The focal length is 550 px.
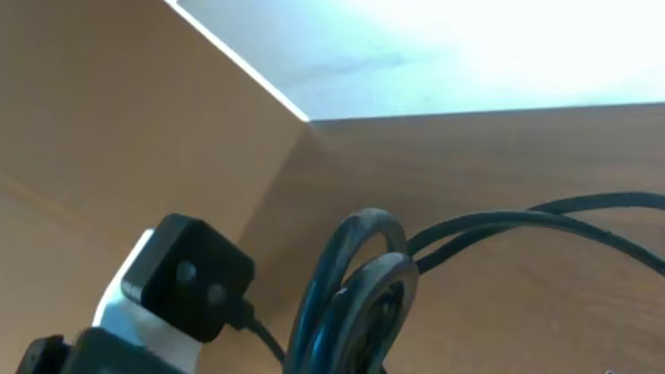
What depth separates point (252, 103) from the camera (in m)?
1.115

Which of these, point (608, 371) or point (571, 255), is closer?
point (608, 371)

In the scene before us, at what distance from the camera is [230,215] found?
1094 mm

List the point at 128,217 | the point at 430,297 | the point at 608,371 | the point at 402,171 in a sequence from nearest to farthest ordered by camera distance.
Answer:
the point at 608,371, the point at 430,297, the point at 402,171, the point at 128,217

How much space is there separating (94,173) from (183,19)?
0.330 metres

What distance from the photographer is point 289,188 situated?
108.9 cm

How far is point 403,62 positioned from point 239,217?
0.483 meters

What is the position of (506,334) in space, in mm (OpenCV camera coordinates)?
(184, 158, 579)

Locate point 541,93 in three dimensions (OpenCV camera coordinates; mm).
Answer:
(262, -117, 711)

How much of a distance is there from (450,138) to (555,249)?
10.99 inches

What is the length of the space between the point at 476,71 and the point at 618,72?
17.8 centimetres

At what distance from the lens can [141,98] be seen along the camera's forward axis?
3.220ft

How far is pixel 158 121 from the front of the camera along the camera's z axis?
1.000 meters

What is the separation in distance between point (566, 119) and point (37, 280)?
0.840 m

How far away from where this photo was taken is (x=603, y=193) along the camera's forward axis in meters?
0.601

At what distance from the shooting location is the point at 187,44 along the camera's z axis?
1.029m

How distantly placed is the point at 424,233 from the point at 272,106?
21.53 inches

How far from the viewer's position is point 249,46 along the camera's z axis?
3.346 feet

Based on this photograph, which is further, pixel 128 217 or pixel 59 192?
pixel 128 217

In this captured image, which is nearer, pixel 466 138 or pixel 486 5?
pixel 486 5

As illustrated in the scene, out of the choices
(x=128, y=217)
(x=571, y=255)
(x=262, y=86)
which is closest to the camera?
(x=571, y=255)

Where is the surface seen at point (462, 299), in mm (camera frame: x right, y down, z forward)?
(153, 134, 645)

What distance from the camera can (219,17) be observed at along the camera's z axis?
38.58 inches
